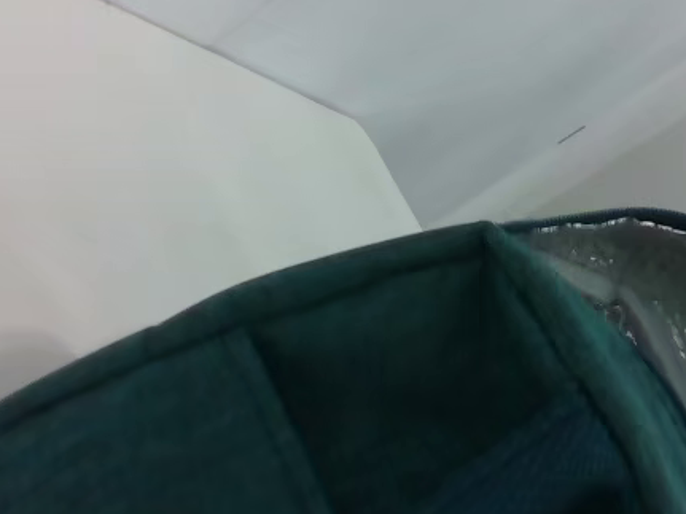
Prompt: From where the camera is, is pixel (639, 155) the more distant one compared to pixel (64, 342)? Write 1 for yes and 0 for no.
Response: 1

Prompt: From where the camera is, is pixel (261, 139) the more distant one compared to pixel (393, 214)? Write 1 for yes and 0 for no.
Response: 0

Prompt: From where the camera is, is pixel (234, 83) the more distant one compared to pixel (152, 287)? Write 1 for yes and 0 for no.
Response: 1

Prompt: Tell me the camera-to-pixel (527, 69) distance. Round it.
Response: 95 centimetres

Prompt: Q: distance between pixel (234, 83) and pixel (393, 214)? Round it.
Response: 22 centimetres

